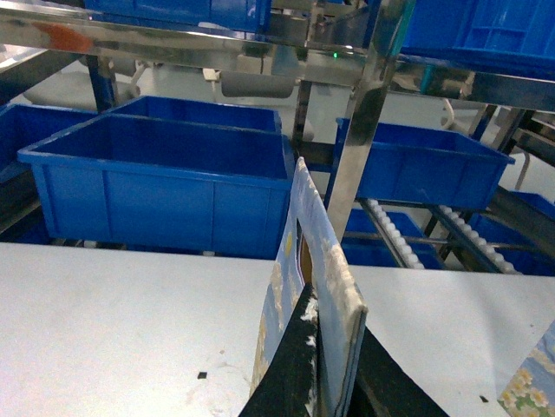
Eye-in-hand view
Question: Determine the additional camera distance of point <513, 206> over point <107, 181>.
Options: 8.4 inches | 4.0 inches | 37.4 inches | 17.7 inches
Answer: 17.7 inches

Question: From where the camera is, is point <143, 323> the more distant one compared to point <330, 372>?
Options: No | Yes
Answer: Yes

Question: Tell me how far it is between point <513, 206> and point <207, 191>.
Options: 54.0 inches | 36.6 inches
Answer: 36.6 inches

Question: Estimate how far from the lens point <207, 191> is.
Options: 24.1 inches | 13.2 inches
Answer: 24.1 inches

